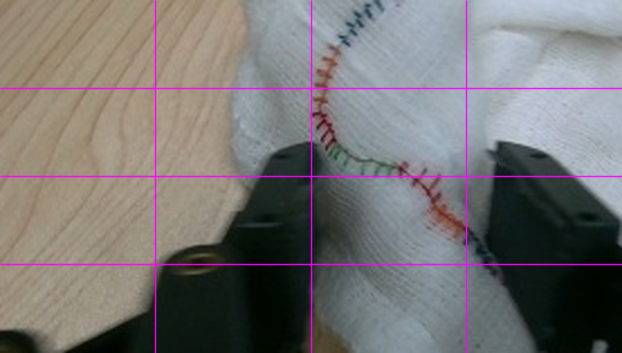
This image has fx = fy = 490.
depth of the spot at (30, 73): 14.3 cm
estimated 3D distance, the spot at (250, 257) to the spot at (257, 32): 6.0 cm
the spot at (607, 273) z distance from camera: 7.0 cm
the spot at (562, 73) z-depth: 13.4 cm
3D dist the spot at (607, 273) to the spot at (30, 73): 14.7 cm
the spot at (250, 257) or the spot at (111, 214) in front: the spot at (250, 257)
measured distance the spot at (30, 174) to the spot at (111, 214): 2.4 cm
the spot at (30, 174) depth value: 13.0 cm
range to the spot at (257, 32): 11.6 cm
